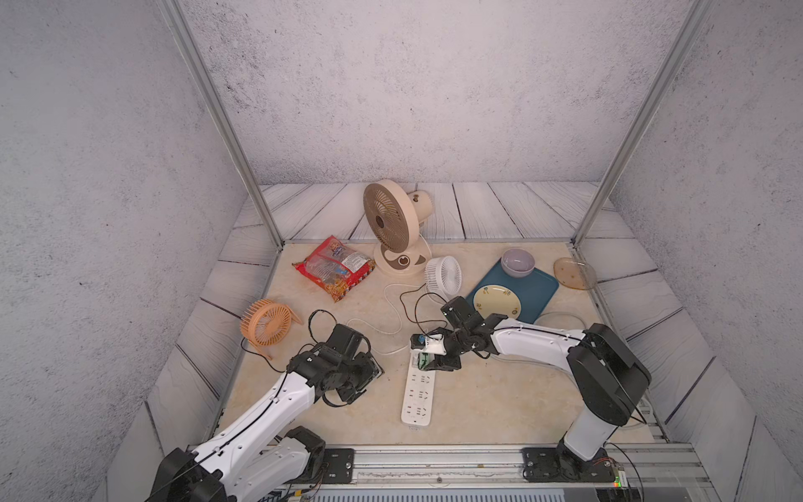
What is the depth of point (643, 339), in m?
0.933
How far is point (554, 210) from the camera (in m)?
1.169
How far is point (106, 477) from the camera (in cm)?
56.8
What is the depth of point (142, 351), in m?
0.636
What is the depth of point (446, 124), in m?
0.932
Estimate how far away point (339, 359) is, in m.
0.628
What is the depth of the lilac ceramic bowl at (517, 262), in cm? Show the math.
Opposite edges: (499, 262), (535, 262)
Physical span ~ 12.1 cm
Span in the image = 535 - 499 = 36 px
Focal length ~ 320 px
Depth = focal length * physical span / span in the image = 320 * 12.1 / 36 = 107.6 cm
